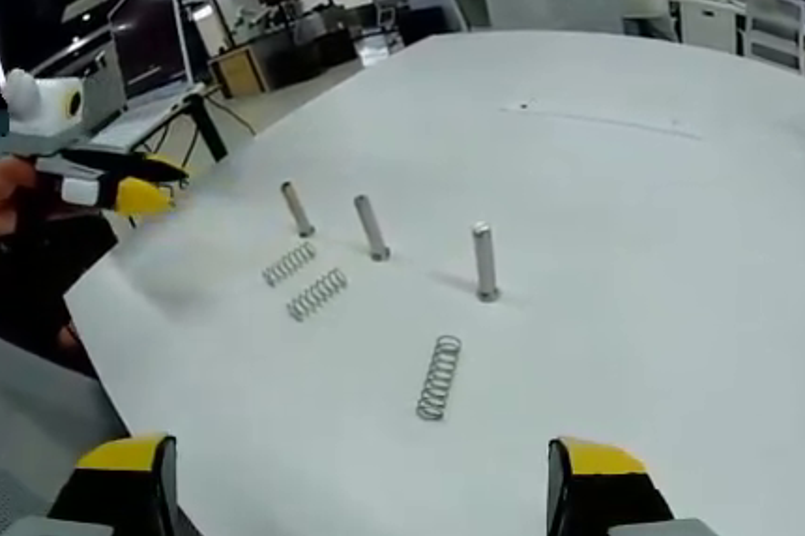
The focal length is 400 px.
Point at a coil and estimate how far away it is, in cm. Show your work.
Pixel: (294, 259)
Opposite edges: (266, 281), (314, 245)
Size in pixels = √((314 − 266)² + (281 − 245)²) = 60 px
Physical size ≈ 5.7 cm
Depth = focal length × physical size ÷ size in pixels = 400 × 5.7 ÷ 60 = 38.0 cm
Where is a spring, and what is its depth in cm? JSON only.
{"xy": [440, 375], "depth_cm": 23.3}
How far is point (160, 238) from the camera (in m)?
0.522
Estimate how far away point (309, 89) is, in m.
4.146
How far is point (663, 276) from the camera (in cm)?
22.2
